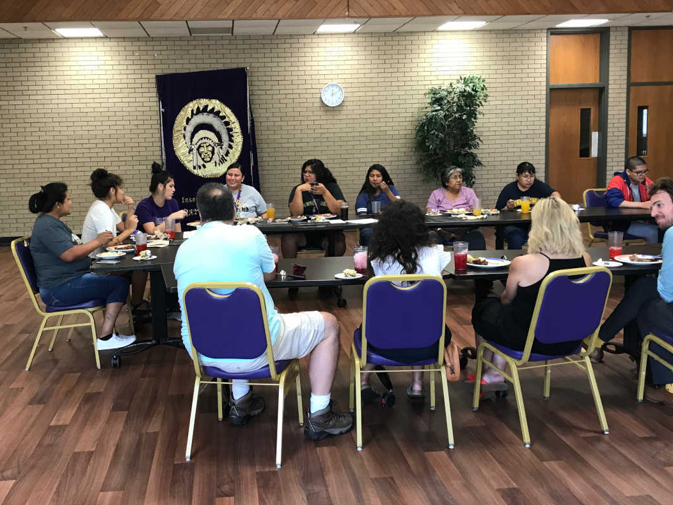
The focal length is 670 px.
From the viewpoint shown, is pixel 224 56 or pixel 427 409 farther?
pixel 224 56

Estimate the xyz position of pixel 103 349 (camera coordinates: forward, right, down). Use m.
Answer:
(5.11, -1.79, 0.75)

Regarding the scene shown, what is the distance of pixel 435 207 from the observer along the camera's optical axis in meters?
7.42

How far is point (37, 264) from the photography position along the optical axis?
4.76 meters

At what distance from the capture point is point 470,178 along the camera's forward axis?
10757mm

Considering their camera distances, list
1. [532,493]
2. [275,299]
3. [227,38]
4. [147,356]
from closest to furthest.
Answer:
[532,493], [147,356], [275,299], [227,38]

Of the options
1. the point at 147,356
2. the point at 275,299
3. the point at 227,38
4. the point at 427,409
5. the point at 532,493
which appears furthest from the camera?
the point at 227,38

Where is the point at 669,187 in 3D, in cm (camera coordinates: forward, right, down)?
(396, 190, -38)

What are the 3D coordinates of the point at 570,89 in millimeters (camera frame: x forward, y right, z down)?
(11211, 3828, -2684)

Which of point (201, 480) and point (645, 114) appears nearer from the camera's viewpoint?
point (201, 480)

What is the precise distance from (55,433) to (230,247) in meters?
1.58

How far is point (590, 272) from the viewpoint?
3.39 metres

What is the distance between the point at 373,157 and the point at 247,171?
2086mm

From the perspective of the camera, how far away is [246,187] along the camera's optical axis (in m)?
7.19

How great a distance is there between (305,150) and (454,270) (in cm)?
698

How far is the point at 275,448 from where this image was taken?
3.58 meters

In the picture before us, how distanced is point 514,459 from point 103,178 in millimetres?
3702

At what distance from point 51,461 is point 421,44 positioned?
900 centimetres

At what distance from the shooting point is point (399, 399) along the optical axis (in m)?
4.22

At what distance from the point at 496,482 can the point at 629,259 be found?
1985mm

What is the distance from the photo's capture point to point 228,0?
8.51m

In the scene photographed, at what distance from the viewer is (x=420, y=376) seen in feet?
13.8

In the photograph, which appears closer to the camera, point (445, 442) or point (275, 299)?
point (445, 442)
